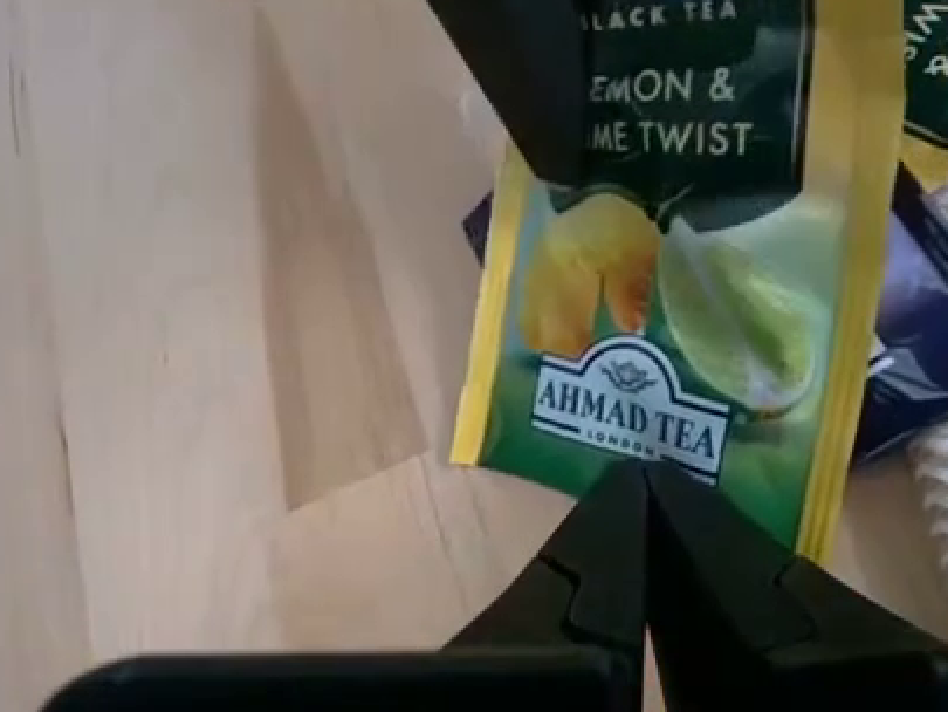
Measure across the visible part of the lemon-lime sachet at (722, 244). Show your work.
Physical size ≈ 5.9 cm
Edge pixels: (492, 207), (880, 270)
Size in the image = √((880 - 492)² + (270 - 207)²) = 393 px
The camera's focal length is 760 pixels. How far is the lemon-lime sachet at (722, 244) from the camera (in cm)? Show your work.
Distance from the camera = focal length × physical size / size in the image = 760 × 5.9 / 393 = 11.4 cm
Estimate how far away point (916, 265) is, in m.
0.10
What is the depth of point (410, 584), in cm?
12.9
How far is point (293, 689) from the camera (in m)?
0.03
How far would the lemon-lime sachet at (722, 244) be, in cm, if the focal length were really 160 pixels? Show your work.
Distance from the camera = focal length × physical size / size in the image = 160 × 5.9 / 393 = 2.4 cm
